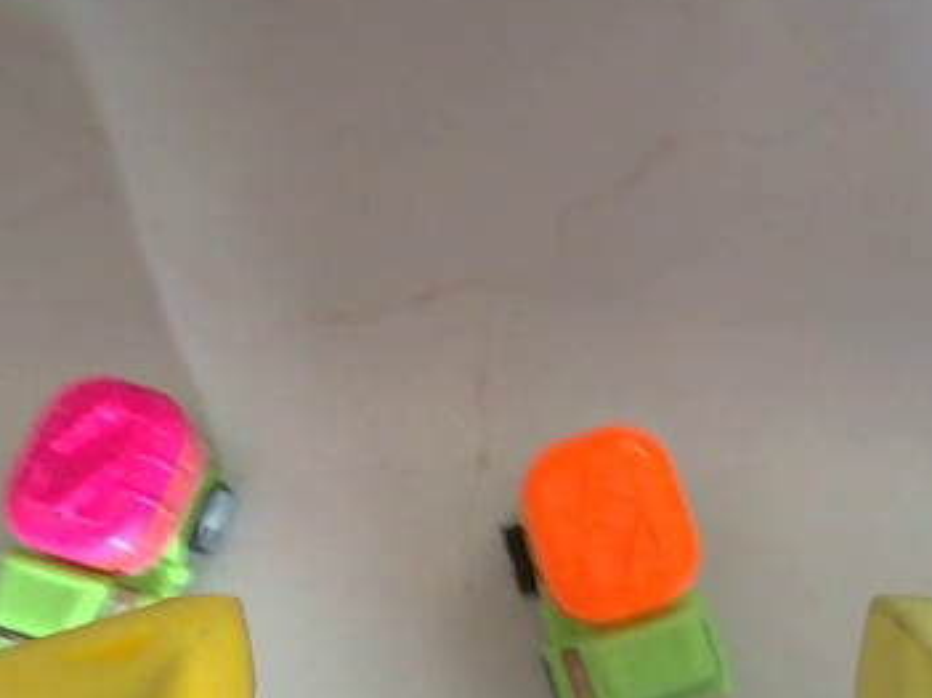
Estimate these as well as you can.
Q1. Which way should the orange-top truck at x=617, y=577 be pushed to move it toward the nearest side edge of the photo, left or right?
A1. right

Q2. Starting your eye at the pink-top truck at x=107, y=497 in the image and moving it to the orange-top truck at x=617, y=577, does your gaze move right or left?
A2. right

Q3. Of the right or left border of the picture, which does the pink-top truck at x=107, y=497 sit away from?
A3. right

